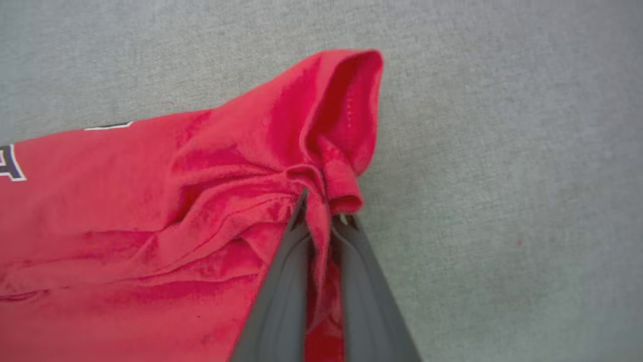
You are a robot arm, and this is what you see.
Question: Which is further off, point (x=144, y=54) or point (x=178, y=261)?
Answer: point (x=144, y=54)

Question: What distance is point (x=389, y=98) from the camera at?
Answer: 13.7 cm

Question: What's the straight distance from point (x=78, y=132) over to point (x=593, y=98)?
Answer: 30.1 cm

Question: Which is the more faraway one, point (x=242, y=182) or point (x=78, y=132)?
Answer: point (x=78, y=132)

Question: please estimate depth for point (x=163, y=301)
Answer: 13.4 cm

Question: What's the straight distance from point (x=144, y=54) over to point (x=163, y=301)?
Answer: 15.0 cm

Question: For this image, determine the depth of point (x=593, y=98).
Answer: 12.9 cm

